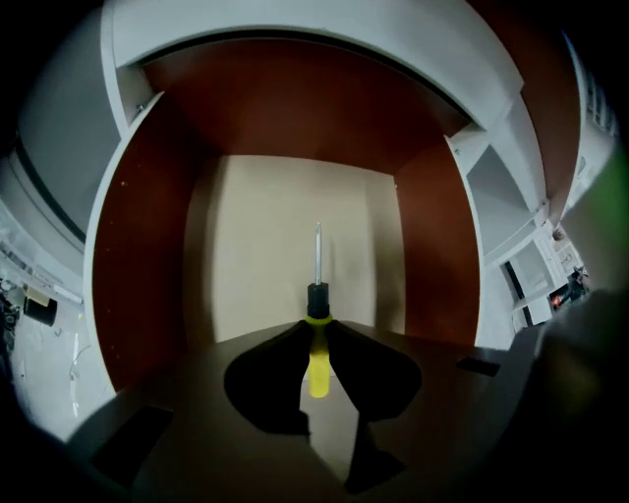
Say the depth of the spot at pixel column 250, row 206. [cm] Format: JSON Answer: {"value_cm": 15.0}
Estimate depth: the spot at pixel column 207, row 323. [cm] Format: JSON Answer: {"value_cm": 12.6}
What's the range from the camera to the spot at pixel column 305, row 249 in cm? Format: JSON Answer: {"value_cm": 15.7}
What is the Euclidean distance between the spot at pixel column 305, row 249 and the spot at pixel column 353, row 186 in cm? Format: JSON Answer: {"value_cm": 10.5}
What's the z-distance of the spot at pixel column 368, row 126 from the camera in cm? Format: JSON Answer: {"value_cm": 12.3}
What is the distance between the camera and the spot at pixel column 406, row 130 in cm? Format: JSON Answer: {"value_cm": 11.9}
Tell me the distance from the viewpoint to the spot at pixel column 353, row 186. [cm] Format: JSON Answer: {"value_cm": 18.1}
